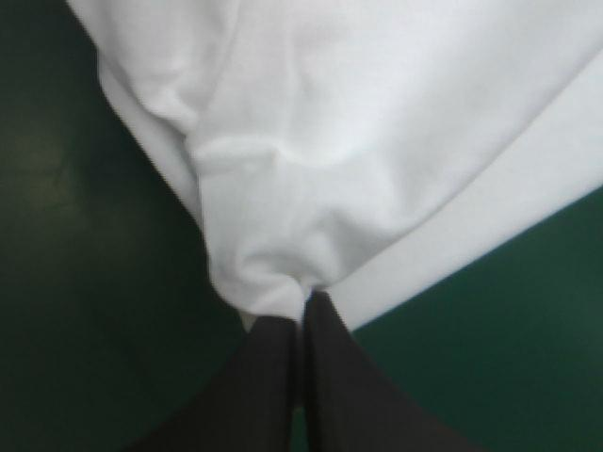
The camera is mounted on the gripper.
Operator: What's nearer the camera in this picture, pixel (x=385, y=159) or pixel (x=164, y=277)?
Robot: pixel (x=385, y=159)
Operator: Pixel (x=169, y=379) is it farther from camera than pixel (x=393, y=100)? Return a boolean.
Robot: true
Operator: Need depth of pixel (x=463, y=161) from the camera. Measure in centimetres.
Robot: 12.9 cm
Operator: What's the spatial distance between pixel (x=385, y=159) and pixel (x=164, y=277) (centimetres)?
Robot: 7.7 cm
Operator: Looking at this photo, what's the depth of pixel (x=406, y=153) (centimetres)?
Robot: 12.7 cm
